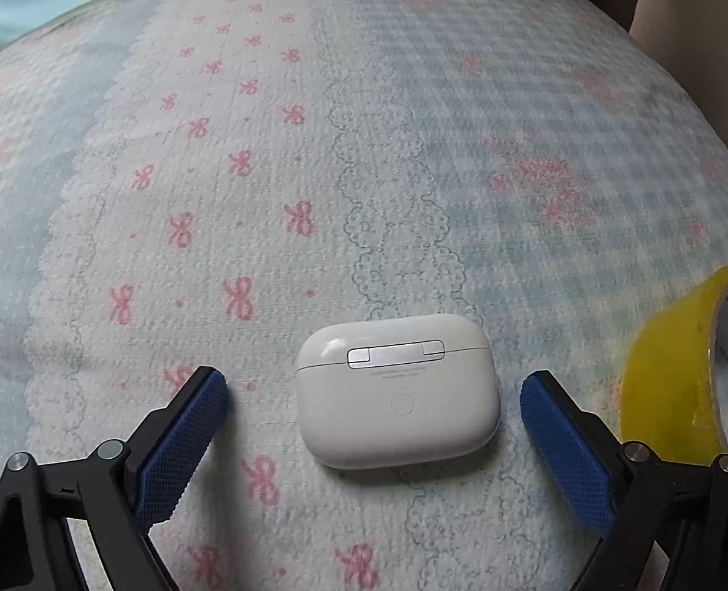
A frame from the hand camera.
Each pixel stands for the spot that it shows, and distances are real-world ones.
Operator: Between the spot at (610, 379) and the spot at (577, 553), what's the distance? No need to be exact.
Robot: It's about 0.06 m.
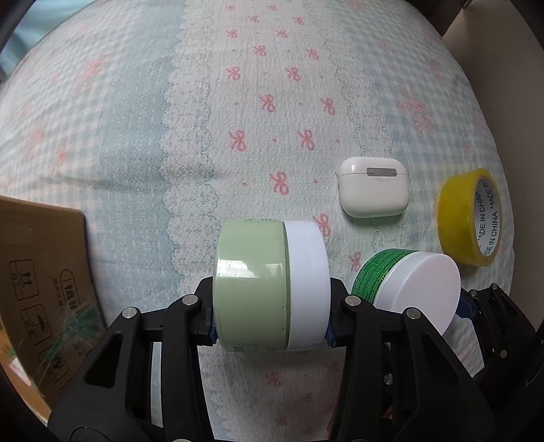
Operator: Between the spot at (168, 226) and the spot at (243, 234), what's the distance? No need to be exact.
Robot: It's about 0.07 m.
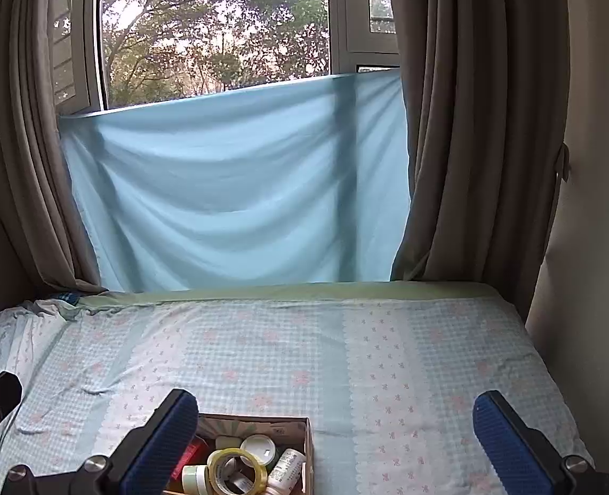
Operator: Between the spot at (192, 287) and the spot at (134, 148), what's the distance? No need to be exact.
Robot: It's about 0.61 m.
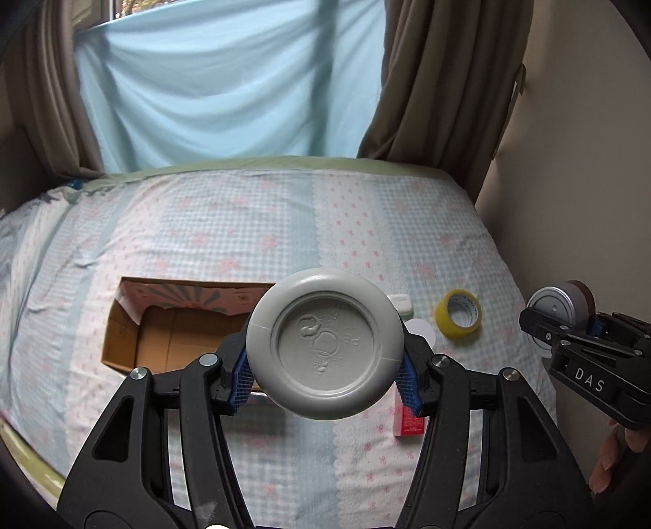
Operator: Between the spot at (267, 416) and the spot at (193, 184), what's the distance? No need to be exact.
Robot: It's about 0.64 m.
